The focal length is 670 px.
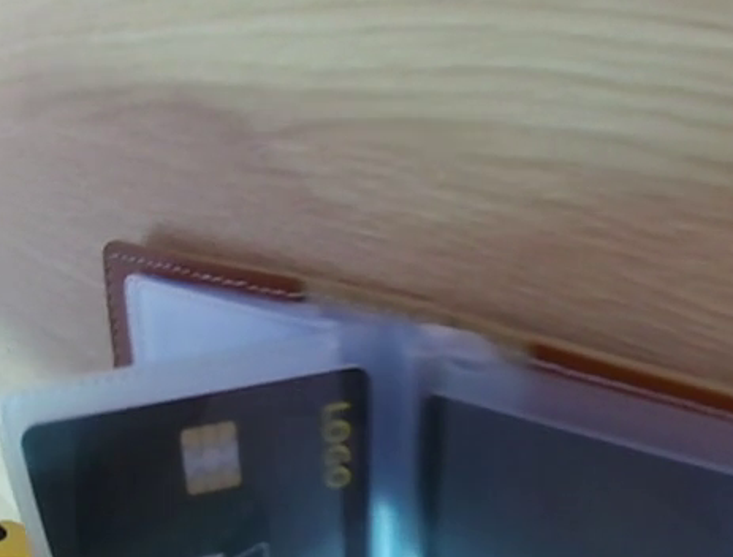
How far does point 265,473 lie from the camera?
98mm

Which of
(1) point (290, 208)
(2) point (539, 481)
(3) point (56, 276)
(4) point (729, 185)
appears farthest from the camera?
(3) point (56, 276)

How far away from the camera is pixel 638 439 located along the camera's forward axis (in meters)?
0.084

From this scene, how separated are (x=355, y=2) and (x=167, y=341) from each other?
85 mm

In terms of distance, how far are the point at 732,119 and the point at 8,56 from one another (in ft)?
0.631

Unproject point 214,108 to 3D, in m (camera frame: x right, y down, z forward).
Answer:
(-0.029, -0.033, 0.122)

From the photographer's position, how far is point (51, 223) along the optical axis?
0.172 meters

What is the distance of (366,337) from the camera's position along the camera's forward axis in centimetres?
10.6

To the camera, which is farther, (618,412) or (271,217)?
(271,217)

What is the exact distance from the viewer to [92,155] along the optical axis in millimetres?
152

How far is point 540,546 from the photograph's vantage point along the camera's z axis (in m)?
0.094

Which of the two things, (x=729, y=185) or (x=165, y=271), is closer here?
(x=729, y=185)

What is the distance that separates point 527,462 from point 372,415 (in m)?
0.027

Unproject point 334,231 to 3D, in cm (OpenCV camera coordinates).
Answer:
(-0.5, -0.8, 11.1)

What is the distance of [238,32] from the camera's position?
0.376 ft

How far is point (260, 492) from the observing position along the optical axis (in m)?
0.098

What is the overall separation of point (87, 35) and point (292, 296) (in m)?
0.087

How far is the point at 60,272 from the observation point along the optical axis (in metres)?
0.174

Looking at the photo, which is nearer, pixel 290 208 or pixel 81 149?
pixel 290 208

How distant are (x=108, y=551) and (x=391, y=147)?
7.4 centimetres

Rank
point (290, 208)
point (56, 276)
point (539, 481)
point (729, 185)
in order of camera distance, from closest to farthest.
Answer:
point (729, 185) → point (539, 481) → point (290, 208) → point (56, 276)

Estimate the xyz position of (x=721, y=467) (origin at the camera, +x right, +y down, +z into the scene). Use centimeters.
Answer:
(4.7, 2.5, 7.7)
